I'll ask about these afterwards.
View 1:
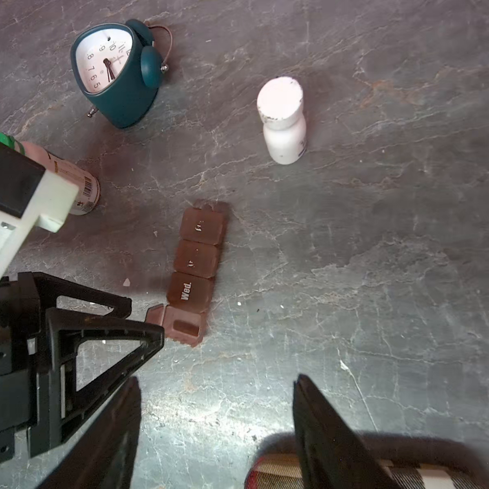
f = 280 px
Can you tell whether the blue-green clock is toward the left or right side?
left
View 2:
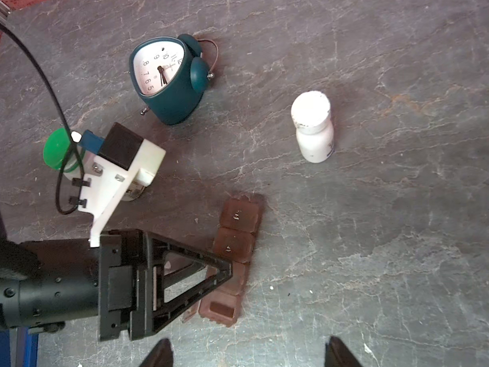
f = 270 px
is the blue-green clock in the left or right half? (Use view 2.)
left
